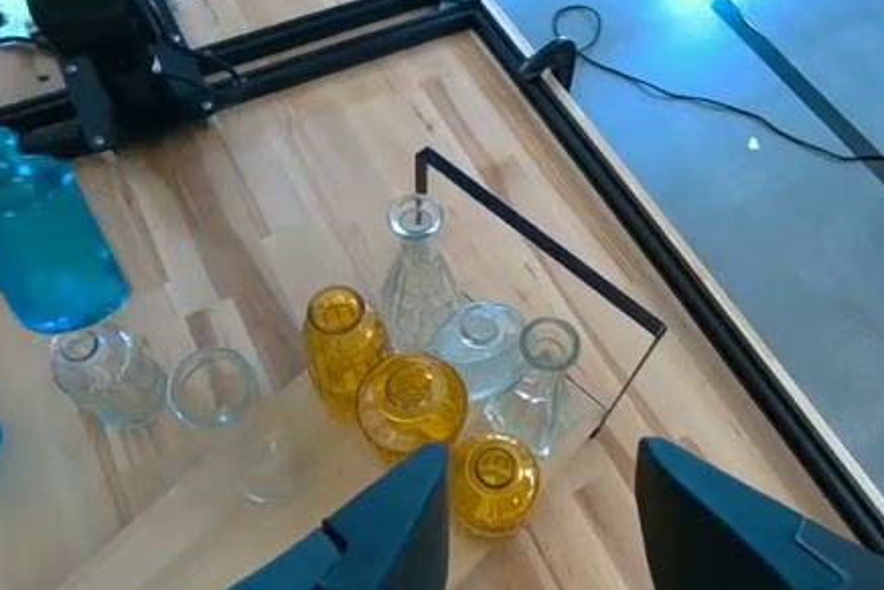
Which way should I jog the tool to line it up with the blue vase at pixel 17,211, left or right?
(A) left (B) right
A
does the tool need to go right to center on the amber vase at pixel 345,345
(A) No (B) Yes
A
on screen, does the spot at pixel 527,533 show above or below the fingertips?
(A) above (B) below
B
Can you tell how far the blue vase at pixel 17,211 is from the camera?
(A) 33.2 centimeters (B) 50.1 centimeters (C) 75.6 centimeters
A
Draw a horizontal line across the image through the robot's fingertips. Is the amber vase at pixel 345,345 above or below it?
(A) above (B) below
A
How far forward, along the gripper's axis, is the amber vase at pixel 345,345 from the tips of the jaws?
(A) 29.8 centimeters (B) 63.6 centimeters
A
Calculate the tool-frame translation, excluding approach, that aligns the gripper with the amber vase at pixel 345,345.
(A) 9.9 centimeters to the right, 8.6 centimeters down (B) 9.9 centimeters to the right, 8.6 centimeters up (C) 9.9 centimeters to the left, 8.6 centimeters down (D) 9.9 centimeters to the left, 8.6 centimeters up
C
